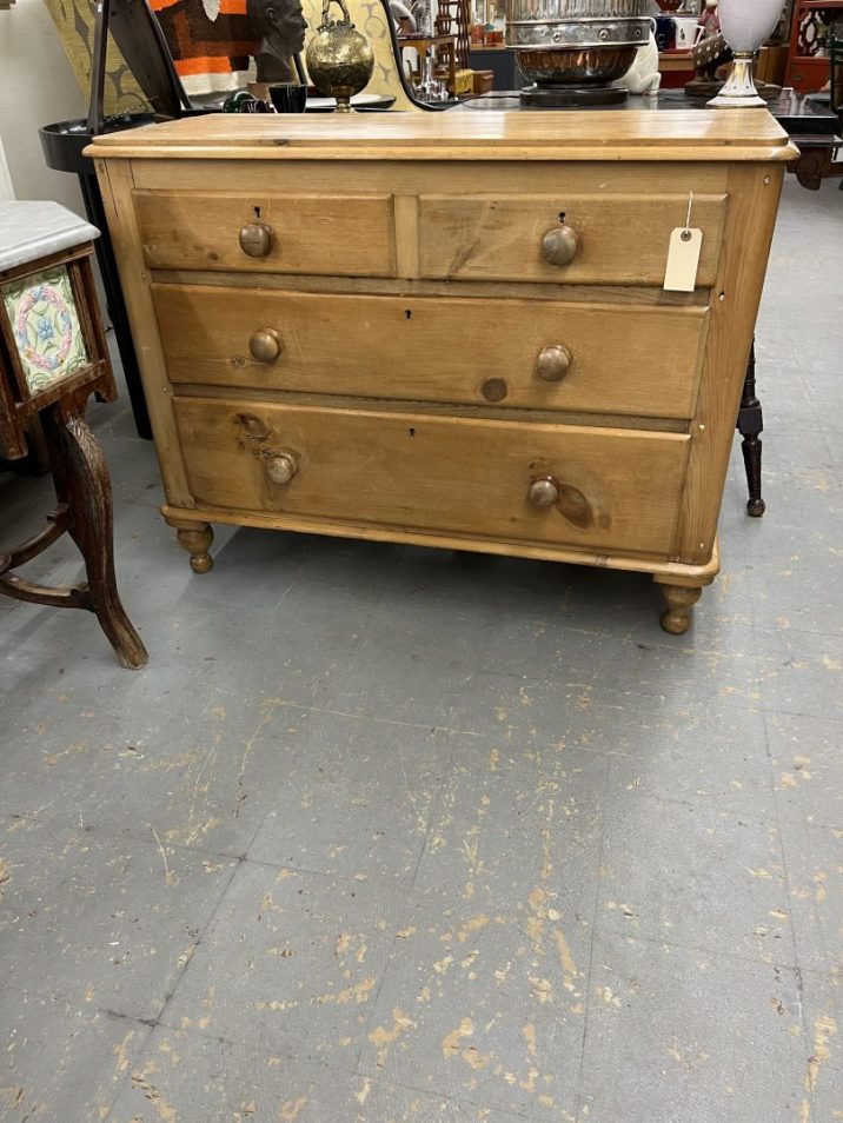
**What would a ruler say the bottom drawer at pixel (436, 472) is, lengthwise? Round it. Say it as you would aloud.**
Eighty-six centimetres

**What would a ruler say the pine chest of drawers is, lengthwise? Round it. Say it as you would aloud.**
One hundred centimetres

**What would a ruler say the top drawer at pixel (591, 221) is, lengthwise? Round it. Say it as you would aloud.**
Forty-five centimetres

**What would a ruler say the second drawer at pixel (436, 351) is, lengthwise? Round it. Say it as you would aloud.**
Eighty-seven centimetres

